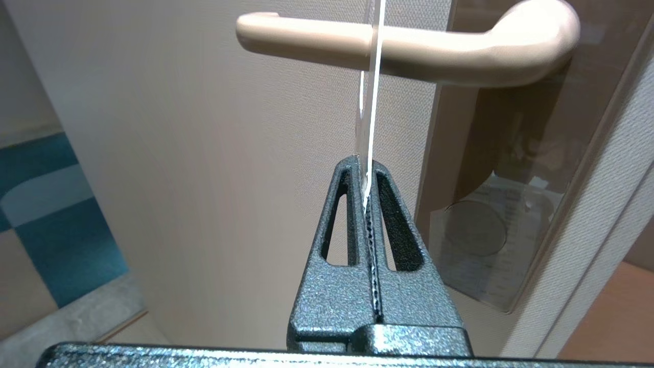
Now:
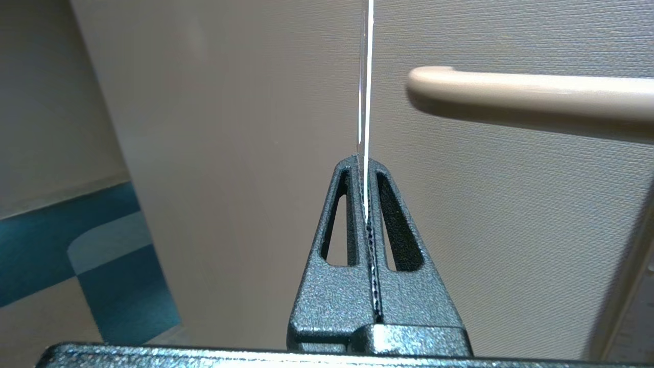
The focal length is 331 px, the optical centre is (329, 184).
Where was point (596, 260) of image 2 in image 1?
[409, 176]
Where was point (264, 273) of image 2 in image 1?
[191, 210]
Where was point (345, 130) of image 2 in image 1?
[238, 71]
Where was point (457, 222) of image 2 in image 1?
[324, 151]
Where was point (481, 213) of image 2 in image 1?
[339, 142]
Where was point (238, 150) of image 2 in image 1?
[155, 90]
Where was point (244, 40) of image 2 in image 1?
out of view
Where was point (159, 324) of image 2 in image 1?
[108, 272]
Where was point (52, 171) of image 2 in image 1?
out of view
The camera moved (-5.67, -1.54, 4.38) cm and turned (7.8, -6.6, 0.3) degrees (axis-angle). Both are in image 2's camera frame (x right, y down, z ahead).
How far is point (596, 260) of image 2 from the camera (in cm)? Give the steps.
Same point in image 1: (409, 176)
Lens distortion: small
With the camera's turn undone = (409, 176) rotated by (-7.8, 6.6, -0.3) degrees = (451, 221)
Shift in x = 451 - 596 = -145 px
Pixels from centre = 451 - 329 = 122 px
Depth = (focal length * move right - pixels from centre * move ahead) / shift = (331 * (-5.67) - 122 * 4.38) / (-145) = (-1876.77 - 534.36) / (-145) = -2411.13 / (-145) = 16.6 cm
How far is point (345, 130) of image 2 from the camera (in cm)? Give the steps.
Same point in image 1: (238, 71)
Lens distortion: small
With the camera's turn undone = (238, 71) rotated by (-7.8, 6.6, -0.3) degrees = (280, 122)
Shift in x = 280 - 345 = -65 px
Pixels from centre = 280 - 329 = -49 px
Depth = (focal length * move right - pixels from centre * move ahead) / shift = (331 * (-5.67) - (-49) * 4.38) / (-65) = (-1876.77 - (-214.62)) / (-65) = -1662.15 / (-65) = 25.6 cm
